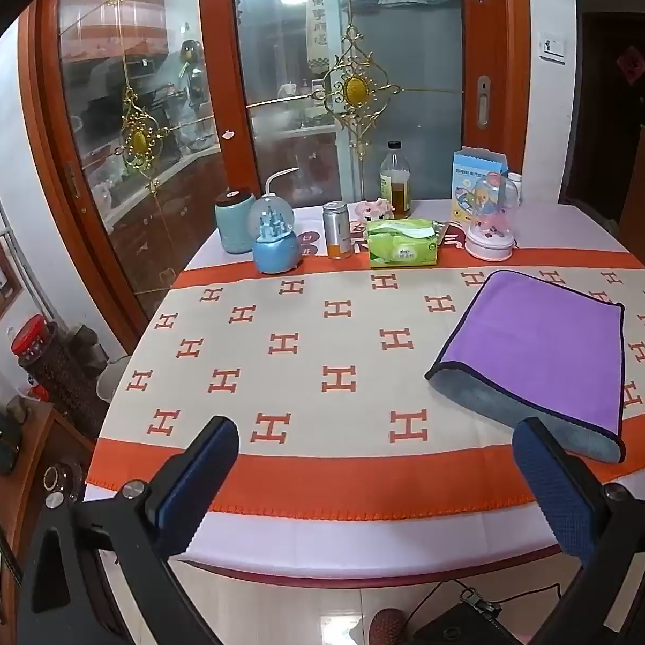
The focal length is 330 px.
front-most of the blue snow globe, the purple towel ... The purple towel
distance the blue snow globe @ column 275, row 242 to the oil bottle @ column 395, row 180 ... 13.4 inches
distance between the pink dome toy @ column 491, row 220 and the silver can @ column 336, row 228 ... 12.6 inches
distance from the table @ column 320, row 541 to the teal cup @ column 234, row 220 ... 25.6 inches
